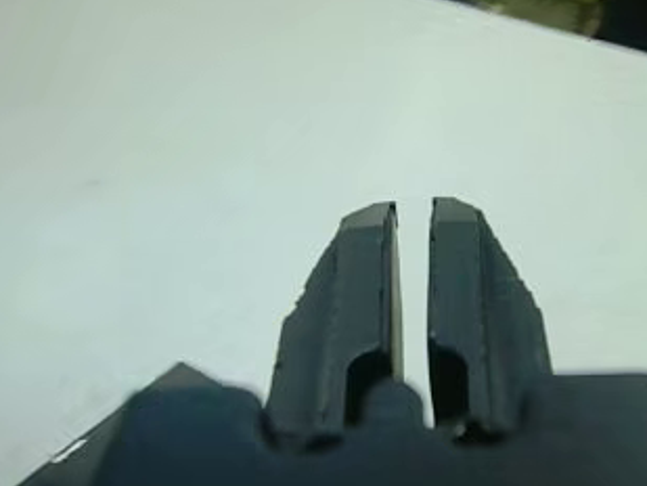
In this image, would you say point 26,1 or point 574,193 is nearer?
point 574,193

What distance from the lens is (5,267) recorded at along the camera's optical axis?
27.1cm

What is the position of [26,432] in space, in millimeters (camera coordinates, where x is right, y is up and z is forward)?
(-90, -58, 205)

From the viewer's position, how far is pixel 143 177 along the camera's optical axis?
335mm

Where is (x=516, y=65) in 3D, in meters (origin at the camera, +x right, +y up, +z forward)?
(0.160, 0.148, 0.502)

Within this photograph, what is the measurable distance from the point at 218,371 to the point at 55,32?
0.399 metres

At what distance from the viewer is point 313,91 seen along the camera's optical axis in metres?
0.439

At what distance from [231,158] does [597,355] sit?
0.221m

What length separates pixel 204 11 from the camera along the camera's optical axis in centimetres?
58.0

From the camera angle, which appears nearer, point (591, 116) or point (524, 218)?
point (524, 218)

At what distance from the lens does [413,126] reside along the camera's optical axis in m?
0.397

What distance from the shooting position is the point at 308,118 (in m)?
0.402

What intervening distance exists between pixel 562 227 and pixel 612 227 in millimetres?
28

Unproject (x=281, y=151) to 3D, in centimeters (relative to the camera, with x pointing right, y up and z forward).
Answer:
(-2.3, 5.2, 36.4)

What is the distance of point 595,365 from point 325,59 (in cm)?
34.2

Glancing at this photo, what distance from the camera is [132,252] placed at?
0.925ft

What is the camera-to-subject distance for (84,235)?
0.954 ft

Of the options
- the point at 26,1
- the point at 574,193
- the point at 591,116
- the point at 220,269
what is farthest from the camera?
the point at 26,1

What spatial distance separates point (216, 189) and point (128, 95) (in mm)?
135

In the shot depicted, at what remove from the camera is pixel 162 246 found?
285mm

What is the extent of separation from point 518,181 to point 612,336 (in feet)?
0.422

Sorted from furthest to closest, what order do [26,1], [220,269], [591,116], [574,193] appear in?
[26,1] → [591,116] → [574,193] → [220,269]
